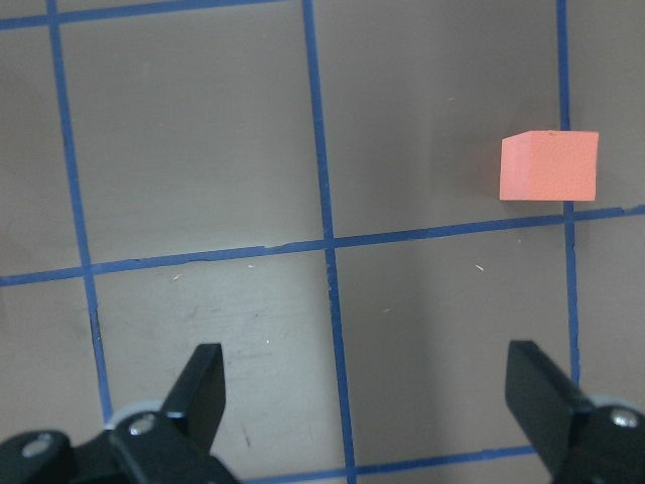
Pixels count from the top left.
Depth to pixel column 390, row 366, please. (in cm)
about 47.7 cm
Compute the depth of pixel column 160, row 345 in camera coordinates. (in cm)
about 47.0 cm
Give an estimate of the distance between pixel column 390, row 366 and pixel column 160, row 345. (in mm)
about 231 mm
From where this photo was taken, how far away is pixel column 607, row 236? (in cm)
about 47.1 cm
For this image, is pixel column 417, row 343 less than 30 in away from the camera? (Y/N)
Y
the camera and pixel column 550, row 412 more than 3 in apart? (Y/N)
Y
